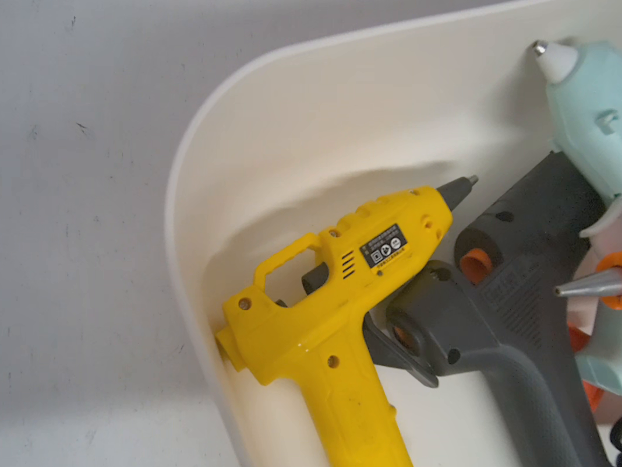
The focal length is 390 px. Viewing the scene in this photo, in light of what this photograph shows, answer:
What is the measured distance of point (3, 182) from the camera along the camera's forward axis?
15.5 cm

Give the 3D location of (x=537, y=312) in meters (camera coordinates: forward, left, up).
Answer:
(0.169, -0.093, -0.031)

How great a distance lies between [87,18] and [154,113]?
0.051m

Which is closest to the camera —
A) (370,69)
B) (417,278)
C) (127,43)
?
(370,69)

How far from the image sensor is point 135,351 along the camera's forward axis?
0.508 feet

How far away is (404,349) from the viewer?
0.166 metres

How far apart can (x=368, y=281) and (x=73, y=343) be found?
122mm

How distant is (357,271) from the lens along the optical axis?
0.154 meters

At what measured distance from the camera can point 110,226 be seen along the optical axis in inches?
6.43

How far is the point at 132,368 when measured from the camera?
15.3cm

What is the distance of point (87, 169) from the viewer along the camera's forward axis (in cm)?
16.6

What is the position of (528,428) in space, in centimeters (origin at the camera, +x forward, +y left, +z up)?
(17.4, -9.5, -8.1)

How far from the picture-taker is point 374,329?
0.163m

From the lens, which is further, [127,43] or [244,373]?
[127,43]

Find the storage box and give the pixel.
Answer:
(176, 206)

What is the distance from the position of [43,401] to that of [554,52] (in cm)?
23.9

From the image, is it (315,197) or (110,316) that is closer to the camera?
(110,316)

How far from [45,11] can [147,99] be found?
57 millimetres
